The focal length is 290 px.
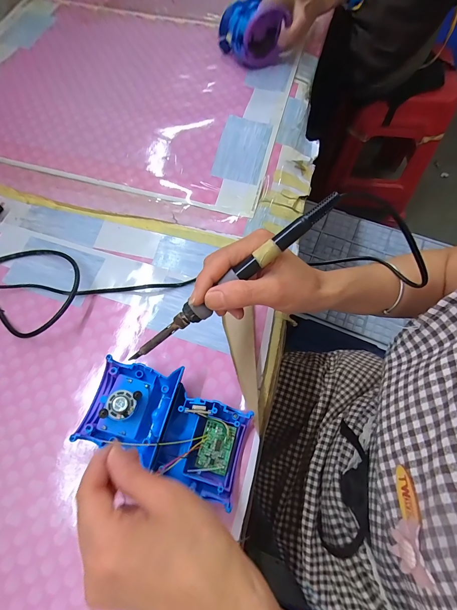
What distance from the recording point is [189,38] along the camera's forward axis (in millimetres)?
536

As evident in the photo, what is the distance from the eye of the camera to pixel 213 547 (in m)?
0.171

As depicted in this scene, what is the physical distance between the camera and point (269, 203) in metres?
0.414

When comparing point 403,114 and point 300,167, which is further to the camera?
point 403,114

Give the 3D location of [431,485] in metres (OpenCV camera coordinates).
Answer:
(0.131, 0.116, 0.190)

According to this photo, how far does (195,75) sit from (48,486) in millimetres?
602

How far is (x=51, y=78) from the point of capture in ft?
1.580

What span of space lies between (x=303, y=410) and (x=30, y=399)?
37.0 cm

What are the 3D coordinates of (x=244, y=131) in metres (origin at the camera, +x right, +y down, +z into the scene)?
(0.024, -0.256, 0.435)

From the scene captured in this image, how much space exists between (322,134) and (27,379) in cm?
110.3

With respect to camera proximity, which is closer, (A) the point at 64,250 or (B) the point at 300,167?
(A) the point at 64,250

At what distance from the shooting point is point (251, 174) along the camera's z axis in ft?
1.380

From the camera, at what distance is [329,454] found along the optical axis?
41.9cm

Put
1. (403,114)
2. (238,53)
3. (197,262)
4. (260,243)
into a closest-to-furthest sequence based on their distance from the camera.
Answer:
(260,243), (197,262), (238,53), (403,114)

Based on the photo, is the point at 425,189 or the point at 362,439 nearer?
the point at 362,439

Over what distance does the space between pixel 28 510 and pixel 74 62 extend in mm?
654

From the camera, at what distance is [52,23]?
1.770ft

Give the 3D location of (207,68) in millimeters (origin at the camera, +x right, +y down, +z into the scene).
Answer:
(-34, -388, 485)

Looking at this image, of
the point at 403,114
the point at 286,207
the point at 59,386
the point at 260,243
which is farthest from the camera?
the point at 403,114

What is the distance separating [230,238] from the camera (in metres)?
0.388

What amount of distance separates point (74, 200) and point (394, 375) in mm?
447

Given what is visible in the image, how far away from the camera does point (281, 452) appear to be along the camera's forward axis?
1.460ft

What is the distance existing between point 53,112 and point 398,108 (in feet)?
3.079
